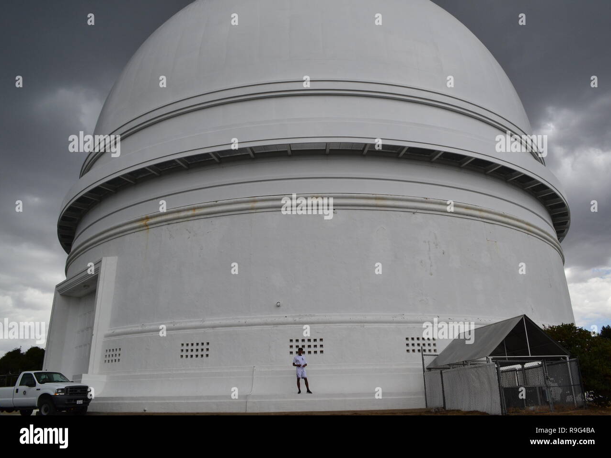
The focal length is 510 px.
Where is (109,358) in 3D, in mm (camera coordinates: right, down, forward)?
(-6703, 4423, 17289)

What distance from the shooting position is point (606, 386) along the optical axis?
12225 mm

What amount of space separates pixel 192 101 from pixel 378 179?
306 inches

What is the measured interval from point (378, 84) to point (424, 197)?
4.70 meters

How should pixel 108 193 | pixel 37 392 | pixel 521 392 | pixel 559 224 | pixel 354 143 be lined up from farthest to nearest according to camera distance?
pixel 559 224
pixel 108 193
pixel 354 143
pixel 37 392
pixel 521 392

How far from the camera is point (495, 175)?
19038 millimetres

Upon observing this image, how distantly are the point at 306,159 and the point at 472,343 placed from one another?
8.04 m

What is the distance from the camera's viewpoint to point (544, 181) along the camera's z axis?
64.7 ft

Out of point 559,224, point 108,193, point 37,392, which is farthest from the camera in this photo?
point 559,224

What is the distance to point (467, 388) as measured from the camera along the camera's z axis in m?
11.4

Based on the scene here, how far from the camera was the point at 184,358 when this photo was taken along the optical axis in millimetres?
15646

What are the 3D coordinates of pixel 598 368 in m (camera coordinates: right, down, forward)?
(7.20, 3.43, 12.40)

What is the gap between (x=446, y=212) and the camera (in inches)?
682

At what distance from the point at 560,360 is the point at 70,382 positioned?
13.4 metres

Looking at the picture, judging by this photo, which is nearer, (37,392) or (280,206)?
(37,392)

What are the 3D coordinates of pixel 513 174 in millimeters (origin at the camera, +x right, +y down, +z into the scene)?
(7843, -2065, 19005)

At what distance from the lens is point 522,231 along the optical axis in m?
19.1

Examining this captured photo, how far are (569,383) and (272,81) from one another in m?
13.4

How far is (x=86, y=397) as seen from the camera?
1429 cm

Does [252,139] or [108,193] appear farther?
[108,193]

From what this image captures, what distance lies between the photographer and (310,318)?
15.2 metres

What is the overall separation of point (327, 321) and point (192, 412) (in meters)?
4.57

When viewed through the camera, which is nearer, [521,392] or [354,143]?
[521,392]
